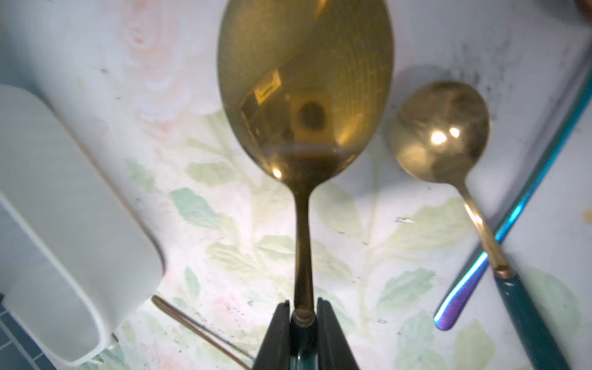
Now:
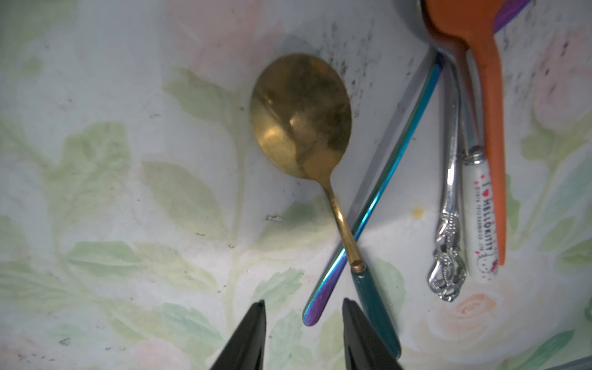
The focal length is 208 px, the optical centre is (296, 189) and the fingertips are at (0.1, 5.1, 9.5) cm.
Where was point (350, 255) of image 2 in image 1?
[493, 259]
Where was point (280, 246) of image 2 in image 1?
[410, 246]
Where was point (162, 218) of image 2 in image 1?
[315, 220]
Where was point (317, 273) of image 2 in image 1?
[450, 275]
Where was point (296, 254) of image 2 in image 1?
[427, 254]
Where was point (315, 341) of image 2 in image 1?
[449, 350]
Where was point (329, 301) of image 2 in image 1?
[466, 307]
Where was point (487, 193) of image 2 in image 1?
out of view
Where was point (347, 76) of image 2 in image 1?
[482, 85]
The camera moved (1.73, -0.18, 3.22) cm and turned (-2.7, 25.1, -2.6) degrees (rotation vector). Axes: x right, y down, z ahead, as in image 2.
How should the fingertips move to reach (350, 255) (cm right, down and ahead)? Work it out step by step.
In image 1: (493, 259)
Lens distortion: small
Corrected for the turn = (493, 259) rotated by (2.7, -25.1, 2.6) degrees = (362, 238)
Shift in y = 238 - 255 = -17 px
Pixels from centre = 238 - 189 = 49 px
Depth = (focal length × move down - pixels from centre × move ahead) / shift = (208 × (-0.18) - 49 × 3.22) / (-17) = (-37.44 - 157.78) / (-17) = -195.22 / (-17) = 11.5 cm
Right of the camera ≈ 3.0 cm
Down from the camera ≈ 3.4 cm
Offset = (right, down, depth) - fingertips = (3.0, 3.4, 11.5) - (0.1, 5.1, 9.5) = (2.9, -1.7, 2.0) cm
Between the fingers? no
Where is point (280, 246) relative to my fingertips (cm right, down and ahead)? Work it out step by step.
In image 1: (410, 246)
Lens distortion: small
Corrected for the turn = (410, 246) rotated by (2.7, -25.1, 2.6) degrees = (307, 232)
Shift in x = 307 - 280 = 27 px
Pixels from centre = 307 - 296 = 11 px
Depth = (focal length × move right - pixels from centre × move ahead) / shift = (208 × 1.73 - 11 × 3.22) / 27 = (359.84 - 35.42) / 27 = 324.42 / 27 = 12.0 cm
Right of the camera ≈ -0.9 cm
Down from the camera ≈ 3.1 cm
Offset = (right, down, depth) - fingertips = (-0.9, 3.1, 12.0) - (0.1, 5.1, 9.5) = (-1.0, -2.0, 2.5) cm
Between the fingers? no
